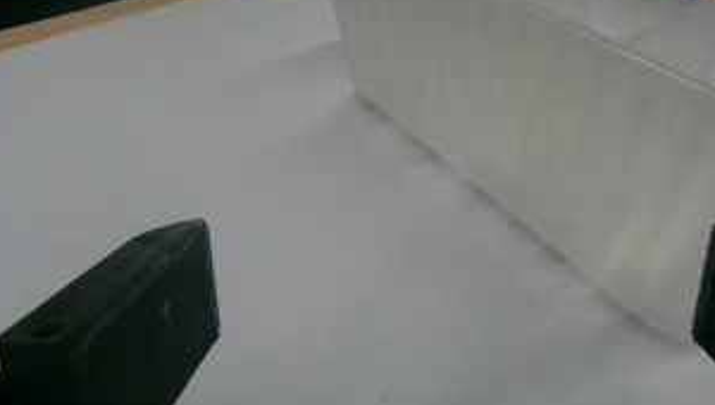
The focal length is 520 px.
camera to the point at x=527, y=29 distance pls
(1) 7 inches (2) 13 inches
(1)

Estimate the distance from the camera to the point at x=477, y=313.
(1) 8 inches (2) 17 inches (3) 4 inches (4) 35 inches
(1)

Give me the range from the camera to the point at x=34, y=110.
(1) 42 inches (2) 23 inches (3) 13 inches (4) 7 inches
(3)

